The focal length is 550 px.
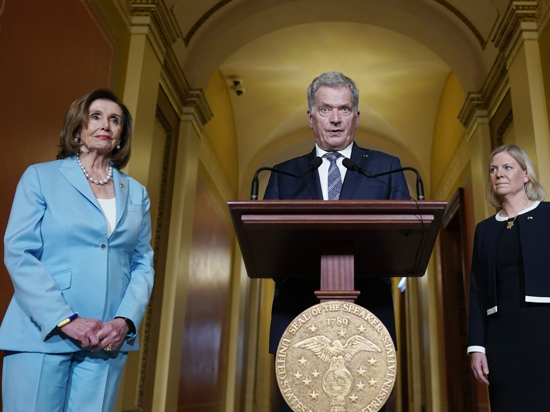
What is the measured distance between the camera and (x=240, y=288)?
8918mm

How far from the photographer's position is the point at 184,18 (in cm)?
544

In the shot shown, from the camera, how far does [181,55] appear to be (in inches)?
221

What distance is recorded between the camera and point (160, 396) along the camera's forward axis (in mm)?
5112

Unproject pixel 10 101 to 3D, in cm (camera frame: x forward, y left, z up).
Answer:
(278, 129, 51)

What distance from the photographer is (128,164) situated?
13.6 ft

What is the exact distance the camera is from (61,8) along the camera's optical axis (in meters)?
3.35

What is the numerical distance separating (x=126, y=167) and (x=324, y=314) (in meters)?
3.12

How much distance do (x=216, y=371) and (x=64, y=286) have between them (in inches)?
249

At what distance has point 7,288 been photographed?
2.73 meters

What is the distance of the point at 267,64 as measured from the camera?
310 inches

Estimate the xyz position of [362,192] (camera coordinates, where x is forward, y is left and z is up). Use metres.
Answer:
(1.63, -0.26, 0.04)

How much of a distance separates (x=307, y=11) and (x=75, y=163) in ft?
16.0

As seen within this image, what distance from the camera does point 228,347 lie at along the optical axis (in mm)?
8459

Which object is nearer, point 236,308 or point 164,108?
point 164,108

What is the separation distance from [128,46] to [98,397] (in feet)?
11.4

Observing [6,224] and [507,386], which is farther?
[6,224]

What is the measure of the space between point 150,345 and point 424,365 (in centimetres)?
573

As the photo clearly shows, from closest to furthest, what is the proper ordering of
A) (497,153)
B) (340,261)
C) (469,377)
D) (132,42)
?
(340,261), (497,153), (132,42), (469,377)

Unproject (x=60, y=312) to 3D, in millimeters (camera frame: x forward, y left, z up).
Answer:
(1562, 597, -296)

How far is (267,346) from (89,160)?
35.7 ft

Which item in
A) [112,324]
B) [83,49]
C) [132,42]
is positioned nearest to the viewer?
[112,324]

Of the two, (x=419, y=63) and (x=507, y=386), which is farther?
(x=419, y=63)
